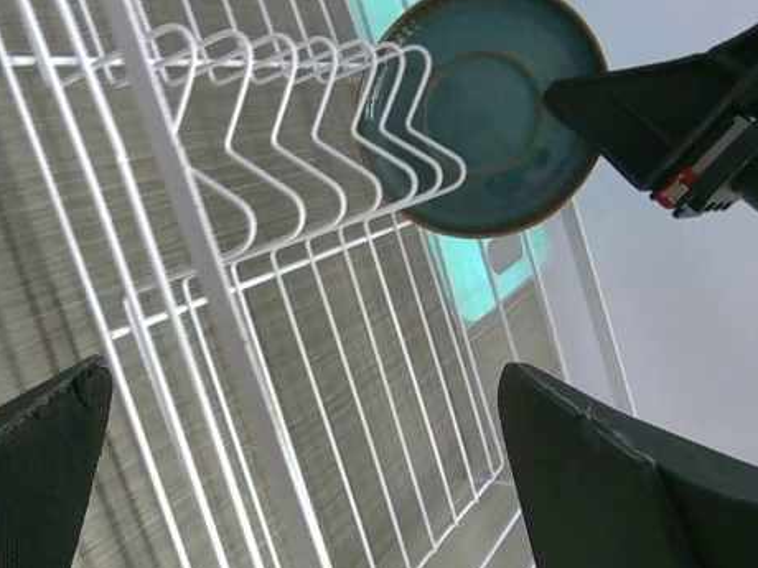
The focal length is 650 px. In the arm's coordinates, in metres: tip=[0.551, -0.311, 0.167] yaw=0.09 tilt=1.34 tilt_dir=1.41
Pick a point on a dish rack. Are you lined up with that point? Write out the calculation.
Dish rack: at (302, 366)
Spot straight below the gripper: (27, 432)
Error right in the picture ≈ 0.146 m
Error up in the picture ≈ 0.052 m
Picture right, in the arm's axes = (cos(yaw), sin(yaw)) = (cos(0.09), sin(0.09)) = (0.996, 0.090)
Picture up, in the arm's axes = (-sin(yaw), cos(yaw)) = (-0.090, 0.996)
Move = error right × picture right + error up × picture up = 0.146 × (0.996, 0.090) + 0.052 × (-0.090, 0.996) = (0.141, 0.065) m
Goal = tip + move = (0.551, -0.311) + (0.141, 0.065) = (0.692, -0.246) m
Length of the move = √(0.141² + 0.065²) = 0.155 m
Lined up (within 0.02 m)? 0.155 ≥ 0.02, so no
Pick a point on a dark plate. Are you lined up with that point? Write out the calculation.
Dark plate: at (500, 40)
Spot straight below the gripper: (27, 432)
Error right in the picture ≈ 0.165 m
Error up in the picture ≈ 0.215 m
Picture right, in the arm's axes = (cos(yaw), sin(yaw)) = (cos(0.09), sin(0.09)) = (0.996, 0.090)
Picture up, in the arm's axes = (-sin(yaw), cos(yaw)) = (-0.090, 0.996)
Move = error right × picture right + error up × picture up = 0.165 × (0.996, 0.090) + 0.215 × (-0.090, 0.996) = (0.145, 0.229) m
Goal = tip + move = (0.551, -0.311) + (0.145, 0.229) = (0.696, -0.082) m
Length of the move = √(0.145² + 0.229²) = 0.271 m
Lined up (within 0.02 m)? 0.271 ≥ 0.02, so no
